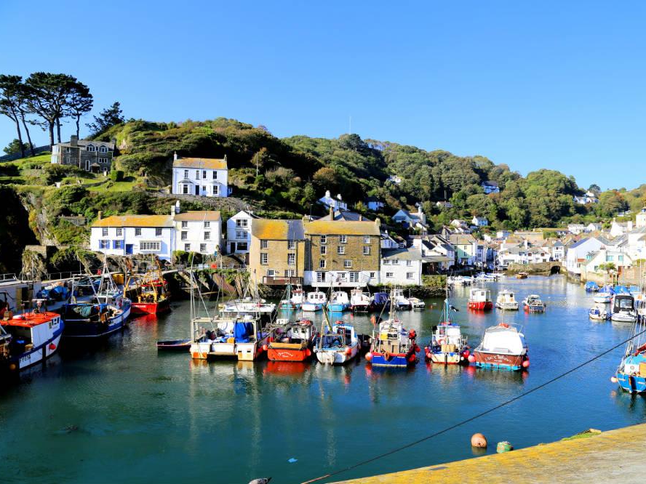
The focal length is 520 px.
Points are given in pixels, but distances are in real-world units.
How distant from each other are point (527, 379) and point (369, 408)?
890 centimetres

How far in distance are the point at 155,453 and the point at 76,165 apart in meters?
73.1

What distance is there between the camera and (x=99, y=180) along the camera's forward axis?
72177 millimetres

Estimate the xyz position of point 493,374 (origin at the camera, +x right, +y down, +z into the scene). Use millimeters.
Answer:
(8427, 6559, 25497)

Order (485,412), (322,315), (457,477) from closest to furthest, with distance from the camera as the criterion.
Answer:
(457,477), (485,412), (322,315)

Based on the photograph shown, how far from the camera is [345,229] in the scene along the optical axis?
2101 inches

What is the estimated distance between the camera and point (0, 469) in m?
16.2

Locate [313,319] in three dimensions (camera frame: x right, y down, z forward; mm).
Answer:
(-713, 6164, 41406)

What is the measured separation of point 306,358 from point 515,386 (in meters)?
10.6

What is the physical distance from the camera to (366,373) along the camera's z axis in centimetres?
2577

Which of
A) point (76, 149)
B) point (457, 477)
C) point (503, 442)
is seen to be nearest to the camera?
point (457, 477)

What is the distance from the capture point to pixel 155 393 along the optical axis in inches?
911

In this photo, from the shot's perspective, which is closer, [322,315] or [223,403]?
[223,403]

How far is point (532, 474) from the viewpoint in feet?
32.2

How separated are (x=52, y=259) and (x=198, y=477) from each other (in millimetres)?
47822

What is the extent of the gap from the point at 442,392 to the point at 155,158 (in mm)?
66090

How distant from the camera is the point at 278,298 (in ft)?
170

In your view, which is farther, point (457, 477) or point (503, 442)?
point (503, 442)

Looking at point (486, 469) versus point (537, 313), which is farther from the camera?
point (537, 313)

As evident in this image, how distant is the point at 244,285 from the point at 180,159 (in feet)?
91.6

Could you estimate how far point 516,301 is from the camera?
177ft

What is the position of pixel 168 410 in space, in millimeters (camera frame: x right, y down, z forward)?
(-6216, 6782, 21117)

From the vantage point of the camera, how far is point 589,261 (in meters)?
75.2
